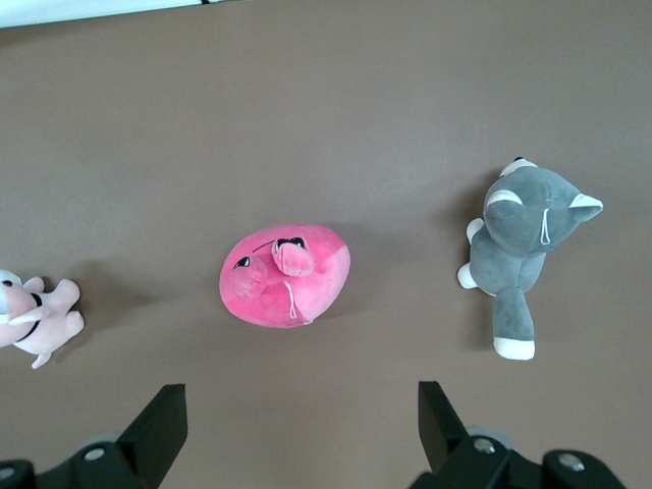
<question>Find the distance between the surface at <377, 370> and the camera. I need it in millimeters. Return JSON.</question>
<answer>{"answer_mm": 653}</answer>
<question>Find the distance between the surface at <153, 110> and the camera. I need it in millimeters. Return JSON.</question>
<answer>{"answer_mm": 630}</answer>
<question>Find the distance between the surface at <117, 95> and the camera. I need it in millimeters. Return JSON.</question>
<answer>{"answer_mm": 630}</answer>
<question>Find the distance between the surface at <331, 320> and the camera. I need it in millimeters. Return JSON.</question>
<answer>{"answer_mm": 649}</answer>
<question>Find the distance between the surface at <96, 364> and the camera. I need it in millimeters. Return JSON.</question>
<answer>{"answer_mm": 666}</answer>
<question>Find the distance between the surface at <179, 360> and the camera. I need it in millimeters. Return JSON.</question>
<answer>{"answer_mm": 661}</answer>
